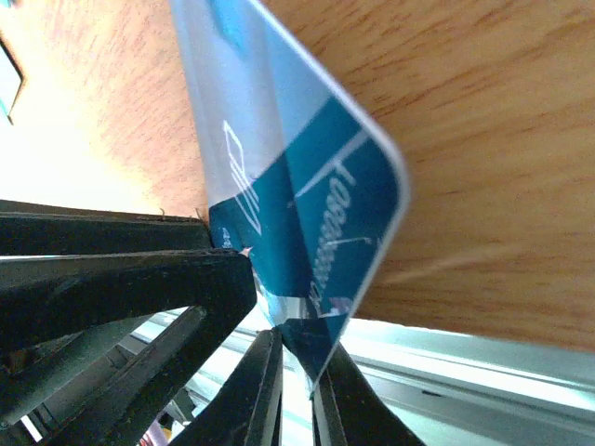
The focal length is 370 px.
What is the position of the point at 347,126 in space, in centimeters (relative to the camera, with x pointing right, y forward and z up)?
(0.8, 5.8, 1.5)

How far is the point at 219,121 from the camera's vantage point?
0.257 feet

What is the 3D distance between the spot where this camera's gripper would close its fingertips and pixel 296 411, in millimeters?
58

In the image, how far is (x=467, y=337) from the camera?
90 millimetres

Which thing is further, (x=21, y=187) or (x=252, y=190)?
(x=21, y=187)

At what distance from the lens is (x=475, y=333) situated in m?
0.063

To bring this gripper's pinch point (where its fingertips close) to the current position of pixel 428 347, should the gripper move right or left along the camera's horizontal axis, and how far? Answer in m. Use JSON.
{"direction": "right", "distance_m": 0.036}

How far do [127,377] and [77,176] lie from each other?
0.425 ft

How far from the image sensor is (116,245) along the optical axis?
0.095 metres

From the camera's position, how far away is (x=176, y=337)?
0.080 meters

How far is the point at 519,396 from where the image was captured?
3.39 inches

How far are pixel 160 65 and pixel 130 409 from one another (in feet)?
0.246

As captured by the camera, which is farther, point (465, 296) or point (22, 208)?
point (22, 208)

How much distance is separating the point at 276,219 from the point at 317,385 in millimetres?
33

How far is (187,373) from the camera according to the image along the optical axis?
8.0 cm

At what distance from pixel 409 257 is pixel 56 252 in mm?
81

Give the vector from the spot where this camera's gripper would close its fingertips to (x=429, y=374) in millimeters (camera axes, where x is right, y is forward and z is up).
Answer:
(38, 8, -10)

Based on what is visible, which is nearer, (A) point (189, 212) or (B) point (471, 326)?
(B) point (471, 326)

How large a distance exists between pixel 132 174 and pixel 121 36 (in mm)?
50

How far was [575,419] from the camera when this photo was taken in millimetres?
80

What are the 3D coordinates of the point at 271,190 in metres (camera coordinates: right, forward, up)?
(-0.005, 0.073, 0.006)

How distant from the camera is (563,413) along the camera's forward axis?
8.1 cm

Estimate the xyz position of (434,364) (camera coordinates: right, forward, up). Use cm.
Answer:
(3.9, 10.0, -4.0)

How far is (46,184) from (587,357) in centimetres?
26.9

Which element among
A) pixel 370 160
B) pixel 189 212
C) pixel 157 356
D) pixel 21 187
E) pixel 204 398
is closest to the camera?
pixel 370 160

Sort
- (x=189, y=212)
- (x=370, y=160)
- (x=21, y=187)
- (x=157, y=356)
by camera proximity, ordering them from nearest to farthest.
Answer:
(x=370, y=160)
(x=157, y=356)
(x=189, y=212)
(x=21, y=187)

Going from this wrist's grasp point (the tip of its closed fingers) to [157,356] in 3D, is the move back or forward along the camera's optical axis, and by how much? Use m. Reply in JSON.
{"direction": "back", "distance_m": 0.017}
